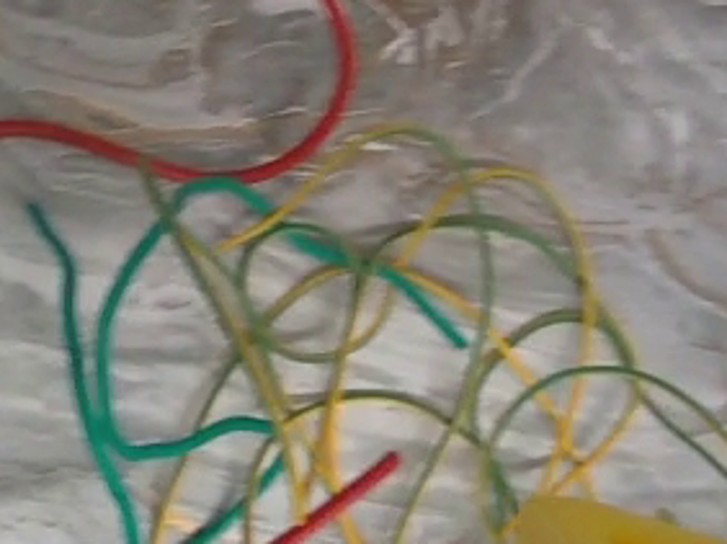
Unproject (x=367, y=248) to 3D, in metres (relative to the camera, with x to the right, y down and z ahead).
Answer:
(0.000, -0.005, 0.219)

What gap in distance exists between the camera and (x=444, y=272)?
228mm

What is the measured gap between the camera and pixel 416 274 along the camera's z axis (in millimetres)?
225

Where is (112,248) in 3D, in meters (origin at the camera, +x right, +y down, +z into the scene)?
(-0.049, -0.005, 0.194)

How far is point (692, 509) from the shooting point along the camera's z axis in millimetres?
262

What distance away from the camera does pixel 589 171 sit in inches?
9.61

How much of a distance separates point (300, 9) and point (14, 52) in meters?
0.061

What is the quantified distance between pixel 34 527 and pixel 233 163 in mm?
80

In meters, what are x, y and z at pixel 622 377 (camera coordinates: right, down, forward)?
(0.060, 0.024, 0.251)

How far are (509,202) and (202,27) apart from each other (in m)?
0.081

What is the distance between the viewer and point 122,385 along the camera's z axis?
0.647 ft

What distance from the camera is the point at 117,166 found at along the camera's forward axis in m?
0.194

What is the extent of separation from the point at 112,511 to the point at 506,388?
9.2cm

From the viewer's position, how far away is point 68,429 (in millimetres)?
193

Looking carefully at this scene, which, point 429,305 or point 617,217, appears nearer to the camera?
point 429,305

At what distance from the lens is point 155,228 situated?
0.198 m

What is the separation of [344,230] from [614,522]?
13.3 cm

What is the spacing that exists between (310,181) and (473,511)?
8.2 cm

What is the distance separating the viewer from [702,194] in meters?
0.260
